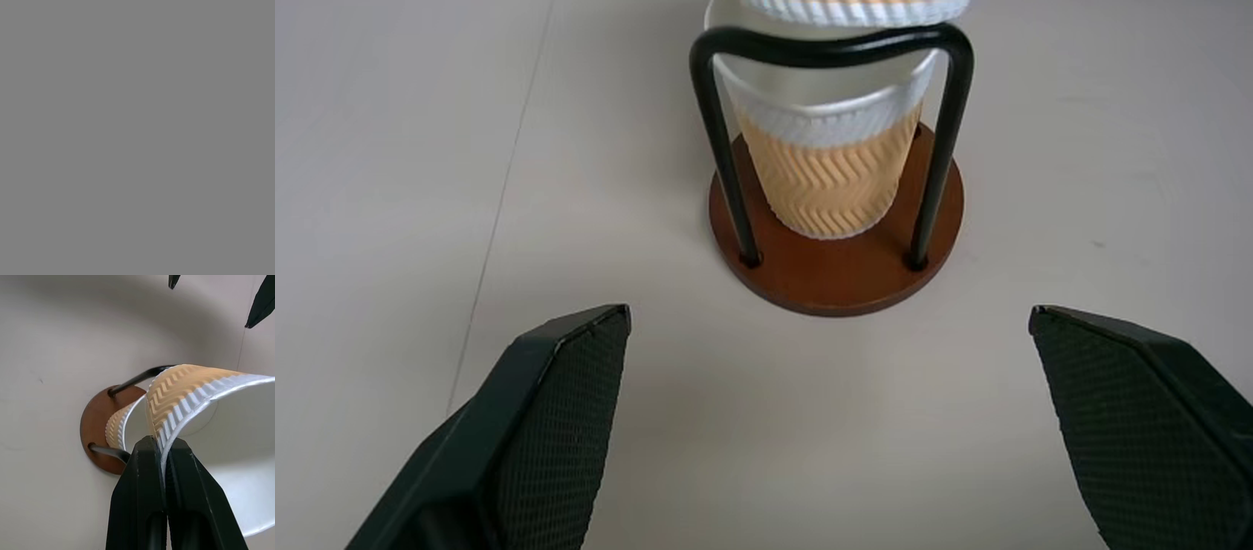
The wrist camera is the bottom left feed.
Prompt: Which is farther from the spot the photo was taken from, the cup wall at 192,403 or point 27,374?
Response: point 27,374

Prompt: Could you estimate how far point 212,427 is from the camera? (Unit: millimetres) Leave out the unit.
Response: 136

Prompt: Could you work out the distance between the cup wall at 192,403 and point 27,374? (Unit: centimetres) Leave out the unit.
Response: 21.0

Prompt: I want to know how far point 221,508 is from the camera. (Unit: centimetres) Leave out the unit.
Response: 6.0

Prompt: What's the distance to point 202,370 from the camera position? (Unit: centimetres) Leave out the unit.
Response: 9.9

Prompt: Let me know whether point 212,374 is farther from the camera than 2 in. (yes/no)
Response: yes

